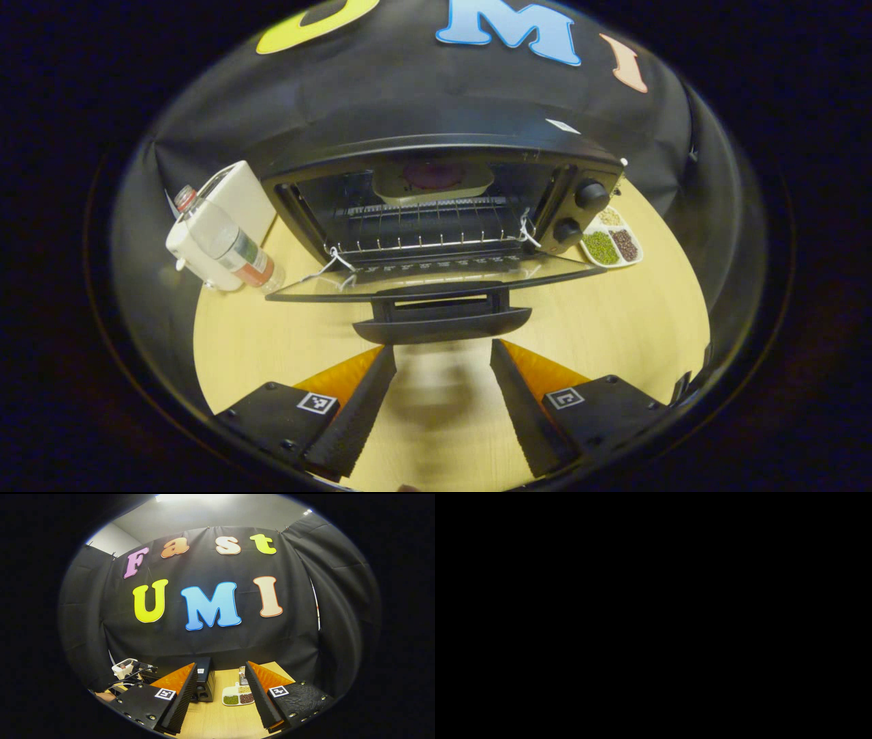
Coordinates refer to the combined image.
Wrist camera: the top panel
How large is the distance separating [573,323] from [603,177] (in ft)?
0.631

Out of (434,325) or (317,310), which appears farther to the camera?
(317,310)

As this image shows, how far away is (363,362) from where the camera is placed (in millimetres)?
114

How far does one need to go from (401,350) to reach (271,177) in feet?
0.758

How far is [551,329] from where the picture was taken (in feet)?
0.697

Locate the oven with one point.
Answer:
(436, 198)

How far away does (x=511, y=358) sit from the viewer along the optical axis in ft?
0.369

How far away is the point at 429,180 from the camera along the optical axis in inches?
10.91

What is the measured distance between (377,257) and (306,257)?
127 mm

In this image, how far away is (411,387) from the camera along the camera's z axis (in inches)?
7.28

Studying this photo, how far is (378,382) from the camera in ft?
0.330

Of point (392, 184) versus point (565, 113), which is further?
point (565, 113)

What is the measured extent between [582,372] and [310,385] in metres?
0.268

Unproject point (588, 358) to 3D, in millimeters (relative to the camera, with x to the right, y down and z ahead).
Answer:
(183, 146, 184)

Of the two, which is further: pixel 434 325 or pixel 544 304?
pixel 544 304

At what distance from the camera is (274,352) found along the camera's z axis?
0.647 feet

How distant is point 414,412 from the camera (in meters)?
0.166

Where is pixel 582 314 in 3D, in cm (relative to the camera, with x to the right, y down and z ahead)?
(18.6, 9.1, 22.0)
